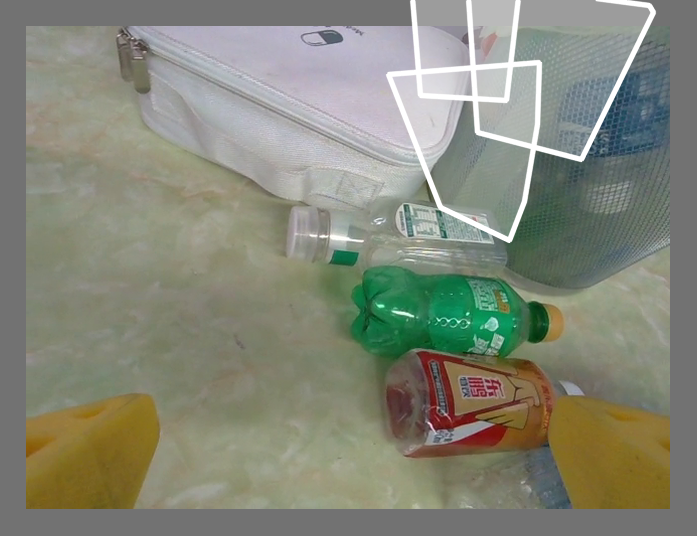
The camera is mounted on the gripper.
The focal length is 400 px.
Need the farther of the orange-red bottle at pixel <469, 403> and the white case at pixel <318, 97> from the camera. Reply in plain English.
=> Checking the orange-red bottle at pixel <469, 403> against the white case at pixel <318, 97>, the farther from the camera turns out to be the white case.
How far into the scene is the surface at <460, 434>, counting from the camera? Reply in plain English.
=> The photo places the surface at <460, 434> at a depth of 21.6 centimetres.
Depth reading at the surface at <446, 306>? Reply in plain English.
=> The distance from the camera to the surface at <446, 306> is 25.4 centimetres.
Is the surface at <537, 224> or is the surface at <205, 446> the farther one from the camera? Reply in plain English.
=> Of the two, the surface at <537, 224> and the surface at <205, 446>, the farther is the surface at <537, 224>.
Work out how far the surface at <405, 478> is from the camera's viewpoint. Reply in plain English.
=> Relative to the camera, the surface at <405, 478> sits at a depth of 24.7 centimetres.
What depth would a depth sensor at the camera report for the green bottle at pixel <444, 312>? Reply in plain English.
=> The green bottle at pixel <444, 312> has a depth from the camera of 25.2 centimetres.
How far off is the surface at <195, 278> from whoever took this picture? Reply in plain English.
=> In camera coordinates, the surface at <195, 278> has a depth of 27.6 centimetres.
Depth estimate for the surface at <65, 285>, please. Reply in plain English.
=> The distance between the camera and the surface at <65, 285> comes out to 24.8 centimetres.
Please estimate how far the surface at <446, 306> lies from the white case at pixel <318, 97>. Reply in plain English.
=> In the real scene, the surface at <446, 306> and the white case at pixel <318, 97> are separated by 16.7 centimetres, point to point.
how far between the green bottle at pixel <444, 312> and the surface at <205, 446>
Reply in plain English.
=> Taking depth into account, the green bottle at pixel <444, 312> and the surface at <205, 446> are 16.2 centimetres apart.
